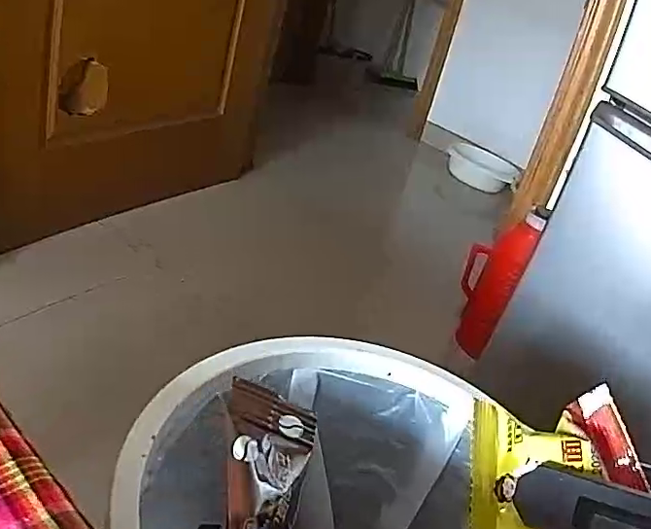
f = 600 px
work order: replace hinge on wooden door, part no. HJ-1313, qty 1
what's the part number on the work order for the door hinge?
HJ-1313
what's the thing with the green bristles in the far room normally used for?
sweeping the floor
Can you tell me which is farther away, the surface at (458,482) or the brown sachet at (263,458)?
surface at (458,482)
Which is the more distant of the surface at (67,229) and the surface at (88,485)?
surface at (67,229)
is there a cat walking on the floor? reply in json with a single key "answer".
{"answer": "no"}
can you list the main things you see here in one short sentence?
there's a wooden door, a broom, a white basin, a red flask with a handle, a silvery appliance, a round container with a plastic liner, some plaid fabric and a few colourful wrappers.
